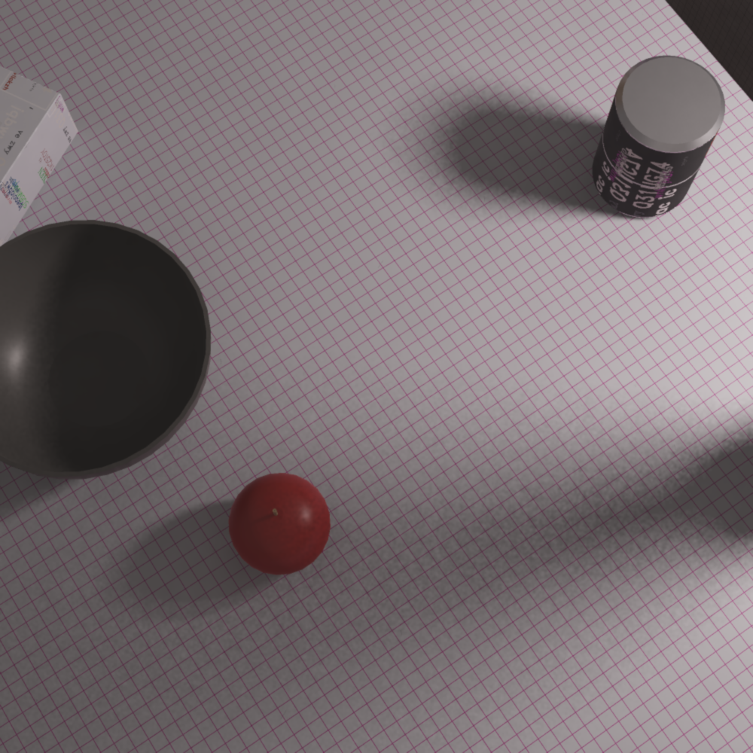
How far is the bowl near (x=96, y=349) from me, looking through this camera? 35.9 inches
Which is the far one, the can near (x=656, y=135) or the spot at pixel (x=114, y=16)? the spot at pixel (x=114, y=16)
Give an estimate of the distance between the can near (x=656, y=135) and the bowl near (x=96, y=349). 16.5 inches
